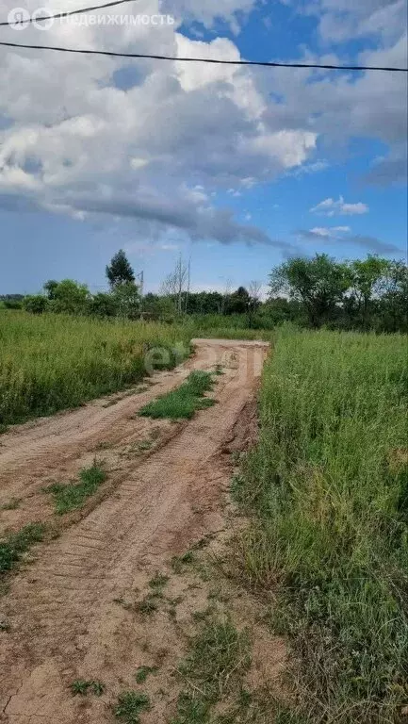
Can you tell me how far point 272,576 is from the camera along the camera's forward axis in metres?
3.19

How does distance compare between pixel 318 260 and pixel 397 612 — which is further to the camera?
pixel 318 260

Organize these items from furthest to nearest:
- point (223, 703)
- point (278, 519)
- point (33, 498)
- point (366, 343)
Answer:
point (366, 343) > point (33, 498) > point (278, 519) > point (223, 703)

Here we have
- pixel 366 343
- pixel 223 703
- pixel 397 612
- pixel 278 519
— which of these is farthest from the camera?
pixel 366 343

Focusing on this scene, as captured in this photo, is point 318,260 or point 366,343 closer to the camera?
point 366,343

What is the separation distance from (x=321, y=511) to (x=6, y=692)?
220 cm

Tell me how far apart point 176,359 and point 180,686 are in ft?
32.5

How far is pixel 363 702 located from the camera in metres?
2.31

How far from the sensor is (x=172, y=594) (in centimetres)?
305

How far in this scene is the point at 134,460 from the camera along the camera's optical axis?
522cm

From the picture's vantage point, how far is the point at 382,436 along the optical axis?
482 centimetres

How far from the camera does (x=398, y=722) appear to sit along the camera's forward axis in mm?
2334

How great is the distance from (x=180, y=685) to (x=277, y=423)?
3.61 meters

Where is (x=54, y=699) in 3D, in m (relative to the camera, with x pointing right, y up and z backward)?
(-0.67, -1.51, -2.28)

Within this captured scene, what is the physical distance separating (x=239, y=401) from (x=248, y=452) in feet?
9.15

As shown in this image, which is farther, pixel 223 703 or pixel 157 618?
pixel 157 618

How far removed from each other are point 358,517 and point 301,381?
143 inches

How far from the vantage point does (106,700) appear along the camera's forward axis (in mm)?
2297

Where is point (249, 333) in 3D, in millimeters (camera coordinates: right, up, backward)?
(2129, 1353, -23922)

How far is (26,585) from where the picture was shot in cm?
301

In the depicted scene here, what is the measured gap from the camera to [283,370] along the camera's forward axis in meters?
7.81

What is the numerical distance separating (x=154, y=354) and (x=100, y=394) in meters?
3.30

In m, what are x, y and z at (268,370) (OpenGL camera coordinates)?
(1.12, -0.16, -8.88)
